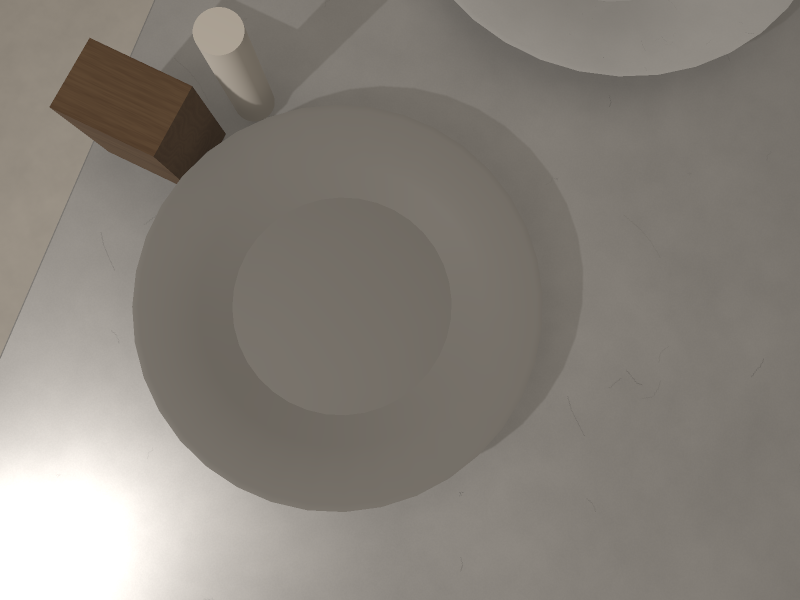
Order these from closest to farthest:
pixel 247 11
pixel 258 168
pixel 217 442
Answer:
pixel 217 442 < pixel 258 168 < pixel 247 11

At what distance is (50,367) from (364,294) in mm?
173

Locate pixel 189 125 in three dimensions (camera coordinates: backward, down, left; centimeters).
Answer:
(-27.0, -8.6, 10.3)

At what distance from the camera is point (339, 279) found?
30.0 cm

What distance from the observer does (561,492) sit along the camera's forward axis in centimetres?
29.5

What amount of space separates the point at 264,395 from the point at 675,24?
31.0cm

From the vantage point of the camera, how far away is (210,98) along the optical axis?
31.3cm

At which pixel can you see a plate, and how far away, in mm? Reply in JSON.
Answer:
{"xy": [337, 308], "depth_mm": 298}

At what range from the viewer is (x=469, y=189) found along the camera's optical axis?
11.53 inches

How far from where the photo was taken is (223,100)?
313 millimetres

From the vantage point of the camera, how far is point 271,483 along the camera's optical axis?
0.27 m

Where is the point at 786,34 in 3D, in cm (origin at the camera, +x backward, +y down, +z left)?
(-32.7, -15.8, -23.0)

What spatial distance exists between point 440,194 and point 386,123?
0.155 feet

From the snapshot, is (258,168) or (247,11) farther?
(247,11)

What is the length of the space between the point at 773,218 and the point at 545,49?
16.3 centimetres

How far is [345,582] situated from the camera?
287 mm

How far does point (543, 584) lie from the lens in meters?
0.29

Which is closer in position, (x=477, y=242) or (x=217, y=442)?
(x=217, y=442)
